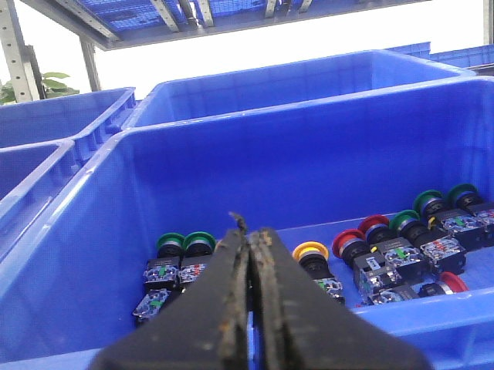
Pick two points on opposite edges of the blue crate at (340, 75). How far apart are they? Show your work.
True size ≈ 42.6 cm
Edges: (137, 106), (429, 61)
Apparent size = sqrt((429 - 137)^2 + (106 - 61)^2) = 295 px
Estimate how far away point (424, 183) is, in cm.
46.6
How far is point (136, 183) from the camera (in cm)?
42.0
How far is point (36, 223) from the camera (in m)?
0.247
